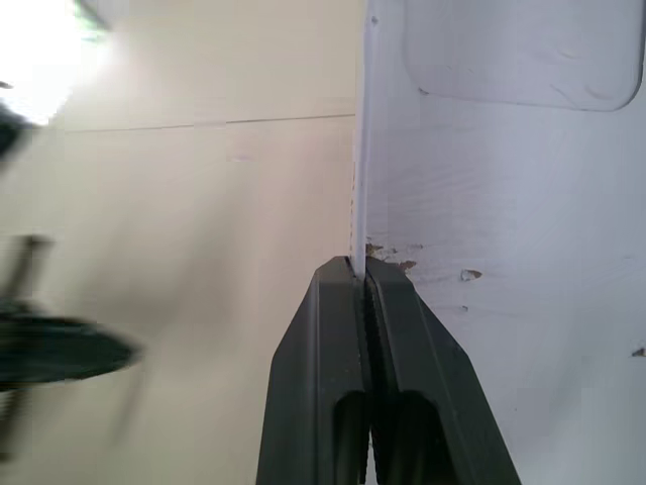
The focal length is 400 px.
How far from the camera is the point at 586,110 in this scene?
0.149 m

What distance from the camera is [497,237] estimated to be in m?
0.132

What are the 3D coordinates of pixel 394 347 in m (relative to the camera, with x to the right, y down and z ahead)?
(0.012, 0.017, 0.064)

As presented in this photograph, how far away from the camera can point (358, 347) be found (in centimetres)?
6.5

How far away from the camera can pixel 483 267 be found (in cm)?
12.9

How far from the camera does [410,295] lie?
0.073 m

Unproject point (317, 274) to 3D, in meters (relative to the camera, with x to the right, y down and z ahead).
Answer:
(0.000, 0.007, 0.082)

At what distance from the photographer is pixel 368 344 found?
0.070 m

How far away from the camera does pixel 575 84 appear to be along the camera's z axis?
15.3 cm

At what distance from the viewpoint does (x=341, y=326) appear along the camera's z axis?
67 millimetres

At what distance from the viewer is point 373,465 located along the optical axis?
66mm
